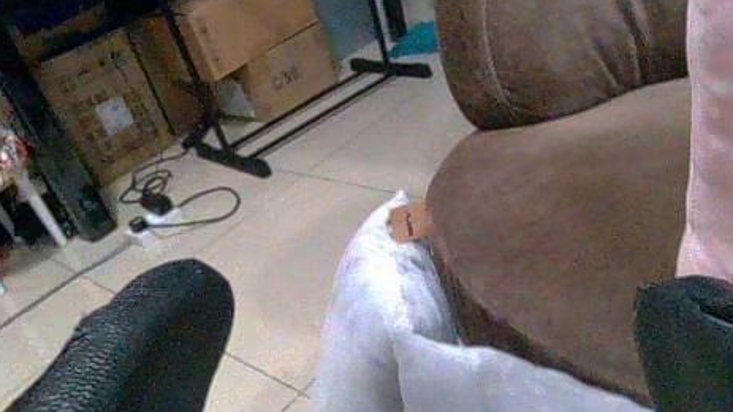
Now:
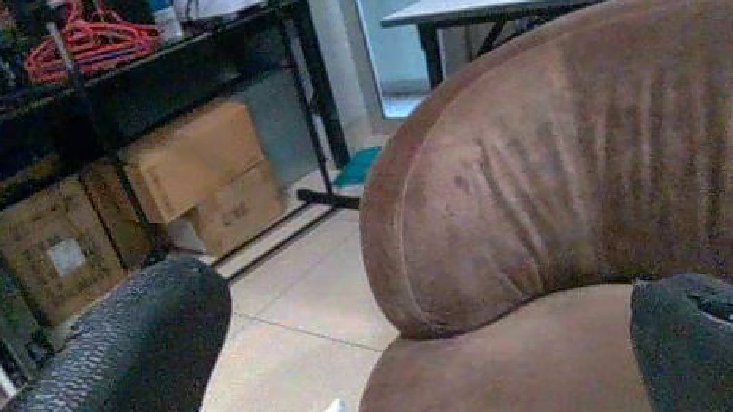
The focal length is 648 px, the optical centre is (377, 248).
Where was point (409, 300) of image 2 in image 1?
[488, 75]
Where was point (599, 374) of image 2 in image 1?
hidden
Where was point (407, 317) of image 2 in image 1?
[484, 98]
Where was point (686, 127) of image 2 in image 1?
out of view
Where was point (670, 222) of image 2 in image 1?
out of view
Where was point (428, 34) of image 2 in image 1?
out of view
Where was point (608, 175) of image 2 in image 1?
out of view
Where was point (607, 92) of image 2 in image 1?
out of view
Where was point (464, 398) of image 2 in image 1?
[552, 164]
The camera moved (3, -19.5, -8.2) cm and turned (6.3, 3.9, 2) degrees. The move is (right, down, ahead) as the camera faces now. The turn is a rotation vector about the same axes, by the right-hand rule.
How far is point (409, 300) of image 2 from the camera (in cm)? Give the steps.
In image 1: (488, 75)
Lens distortion: small
Without the rotation = (488, 75) rotated by (-6.3, -3.9, -2) degrees = (436, 148)
Parallax in y = 148 - 300 = -152 px
Pixels from centre = 148 - 248 = -100 px
Depth = (focal length · move down - pixels from centre · move ahead) / parallax = (648 · (-19.5) - (-100) · (-8.2)) / (-152) = (-12636 - 820) / (-152) = -13456 / (-152) = 88.5 cm
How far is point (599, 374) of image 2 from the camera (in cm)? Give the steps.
In image 1: hidden, so can't triangulate
Depth ≈ 73.9 cm
